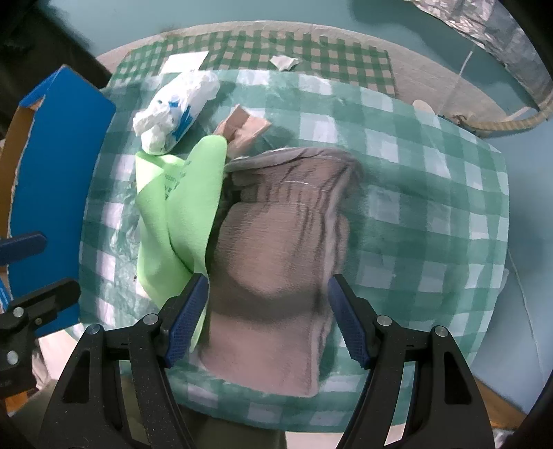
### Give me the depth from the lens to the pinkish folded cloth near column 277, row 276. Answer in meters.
Maybe 0.112 m.

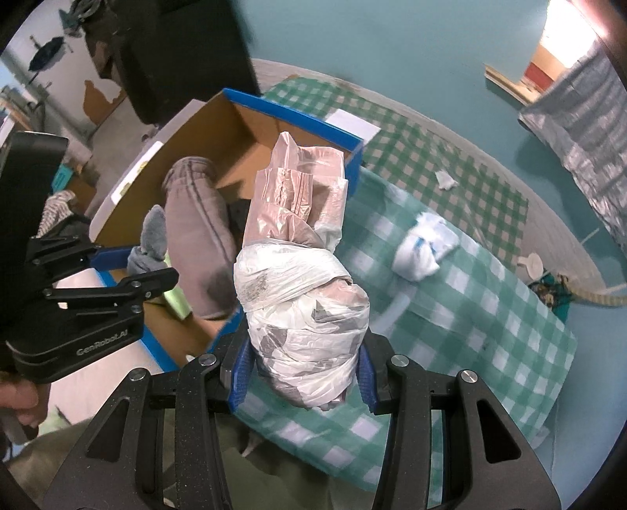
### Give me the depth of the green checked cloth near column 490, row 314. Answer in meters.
Maybe 0.264 m.

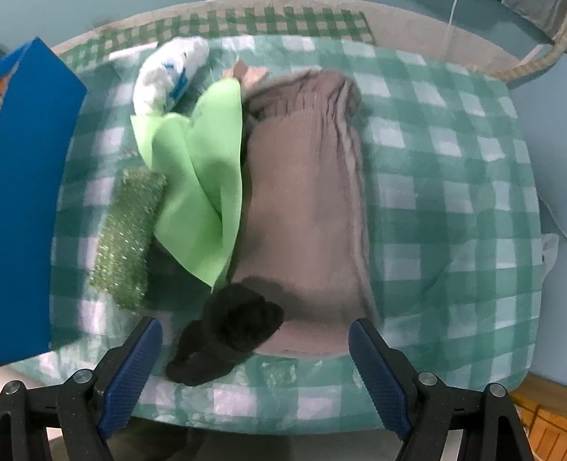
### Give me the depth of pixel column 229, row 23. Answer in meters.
Maybe 0.640 m.

